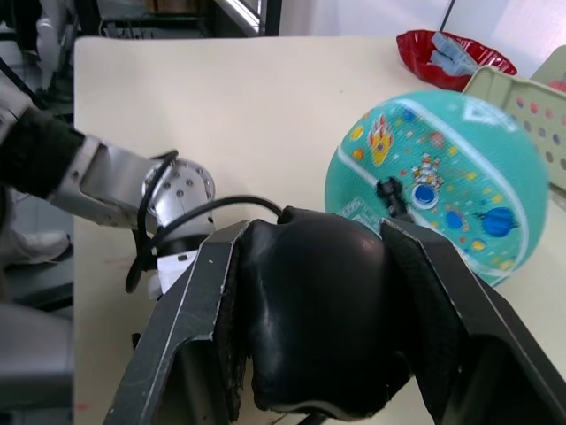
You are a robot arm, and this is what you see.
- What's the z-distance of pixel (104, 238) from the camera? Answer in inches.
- 12.8 in
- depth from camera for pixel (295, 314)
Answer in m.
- 0.067 m
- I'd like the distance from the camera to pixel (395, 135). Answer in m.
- 0.234 m
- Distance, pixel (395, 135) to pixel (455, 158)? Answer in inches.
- 1.6 in
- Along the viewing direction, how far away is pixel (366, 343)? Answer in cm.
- 6.7 cm
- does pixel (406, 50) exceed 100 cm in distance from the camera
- No
